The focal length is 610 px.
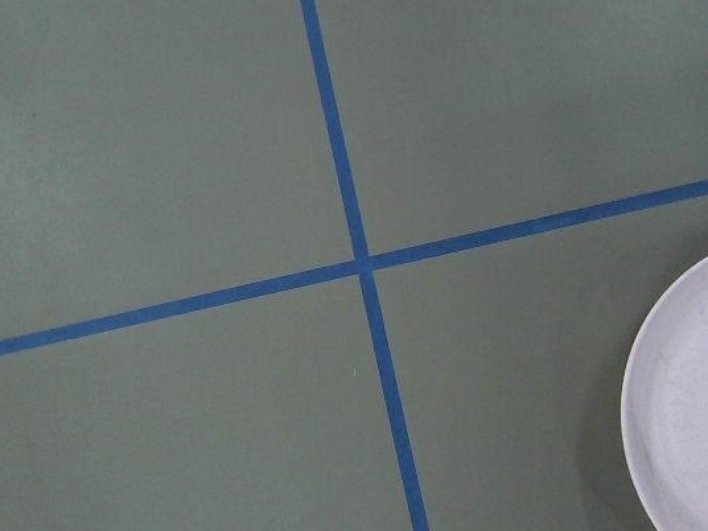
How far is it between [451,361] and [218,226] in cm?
18.2

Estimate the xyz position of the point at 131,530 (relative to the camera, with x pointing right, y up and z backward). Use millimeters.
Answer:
(-145, -173, -401)

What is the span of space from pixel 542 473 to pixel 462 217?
17.4 cm

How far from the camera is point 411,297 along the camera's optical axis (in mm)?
409

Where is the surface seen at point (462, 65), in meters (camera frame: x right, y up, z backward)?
(0.076, 0.140, -0.430)

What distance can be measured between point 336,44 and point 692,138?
0.828 ft

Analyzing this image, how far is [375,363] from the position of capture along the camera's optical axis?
404 mm

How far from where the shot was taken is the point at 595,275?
0.403 meters

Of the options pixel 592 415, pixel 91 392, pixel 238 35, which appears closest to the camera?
pixel 592 415

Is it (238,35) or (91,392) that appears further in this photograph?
(238,35)

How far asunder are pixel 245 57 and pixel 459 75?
152 mm

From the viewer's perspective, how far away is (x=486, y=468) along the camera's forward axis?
39.0 centimetres

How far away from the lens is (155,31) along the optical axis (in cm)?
45.0

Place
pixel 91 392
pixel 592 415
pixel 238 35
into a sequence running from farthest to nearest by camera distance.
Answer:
pixel 238 35
pixel 91 392
pixel 592 415

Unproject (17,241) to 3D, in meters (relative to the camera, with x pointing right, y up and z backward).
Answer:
(-0.235, 0.017, -0.435)

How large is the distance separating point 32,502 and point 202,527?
0.116 metres

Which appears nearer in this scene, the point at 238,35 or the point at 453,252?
the point at 453,252

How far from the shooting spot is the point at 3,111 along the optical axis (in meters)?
0.450

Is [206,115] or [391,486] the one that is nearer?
[391,486]

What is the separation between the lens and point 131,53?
44.9 centimetres

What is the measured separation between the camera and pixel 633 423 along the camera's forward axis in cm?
37.0

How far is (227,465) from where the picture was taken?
1.319 ft

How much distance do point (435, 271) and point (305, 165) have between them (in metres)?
0.115
